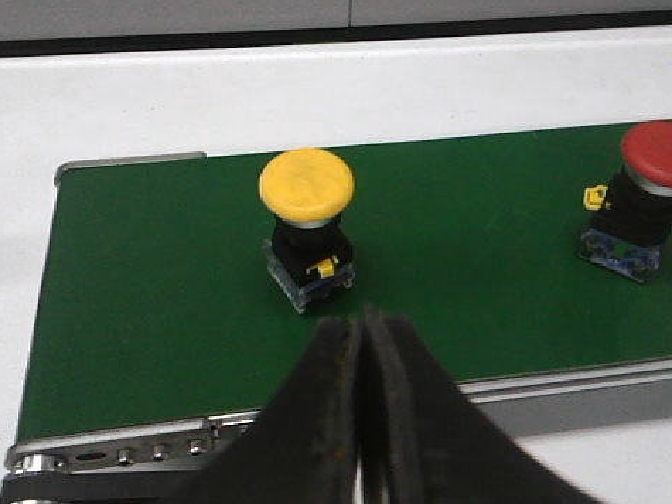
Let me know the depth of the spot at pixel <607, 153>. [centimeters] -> 38.5 cm
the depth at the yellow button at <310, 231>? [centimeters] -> 28.5 cm
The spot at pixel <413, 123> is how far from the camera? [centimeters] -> 49.7 cm
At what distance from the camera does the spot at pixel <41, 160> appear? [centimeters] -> 47.2 cm
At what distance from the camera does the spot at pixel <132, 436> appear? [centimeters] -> 29.3 cm
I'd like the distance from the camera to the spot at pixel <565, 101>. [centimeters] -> 51.1 cm
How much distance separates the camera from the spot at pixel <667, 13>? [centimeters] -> 56.6 cm
